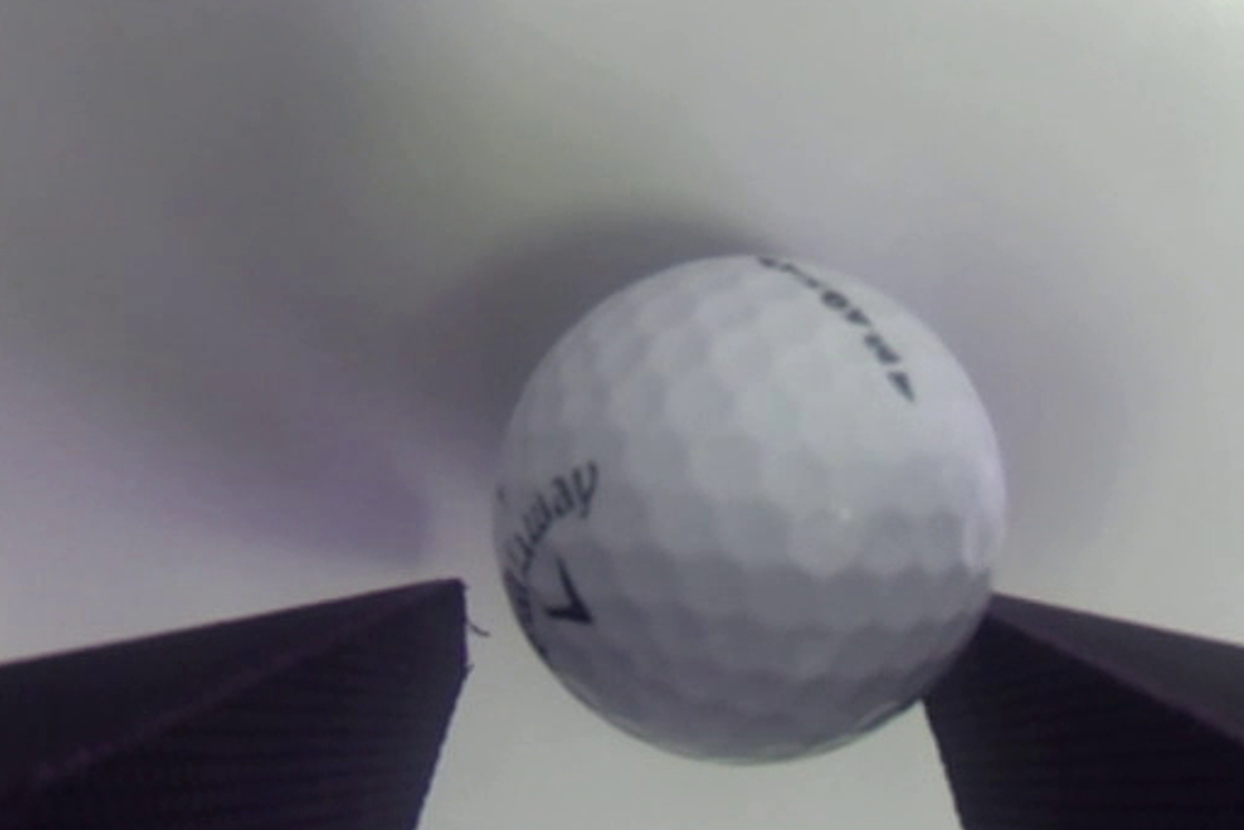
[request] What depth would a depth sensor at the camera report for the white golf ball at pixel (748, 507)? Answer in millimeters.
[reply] 95 mm
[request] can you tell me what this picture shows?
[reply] a white callaway golf ball sits between two dark gripper fingers over a plain pale surface.
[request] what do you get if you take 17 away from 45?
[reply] 45 minus 17 is 28.
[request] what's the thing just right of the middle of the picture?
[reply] a white golf ball
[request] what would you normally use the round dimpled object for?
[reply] it's normally hit with a club when playing golf.
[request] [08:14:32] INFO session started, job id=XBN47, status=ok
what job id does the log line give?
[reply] the job id is XBN47.
